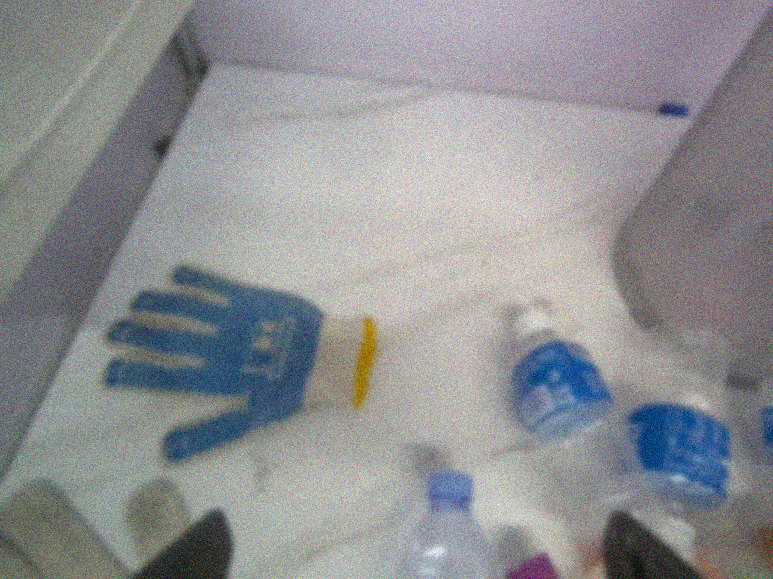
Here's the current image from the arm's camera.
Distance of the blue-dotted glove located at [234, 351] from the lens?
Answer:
12.3 inches
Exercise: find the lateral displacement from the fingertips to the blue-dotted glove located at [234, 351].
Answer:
Left: 6.1 inches
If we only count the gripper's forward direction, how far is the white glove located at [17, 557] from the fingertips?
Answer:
3.6 inches
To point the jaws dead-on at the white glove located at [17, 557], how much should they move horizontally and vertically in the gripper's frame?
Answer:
Left: 10.1 inches; down: 5.7 inches
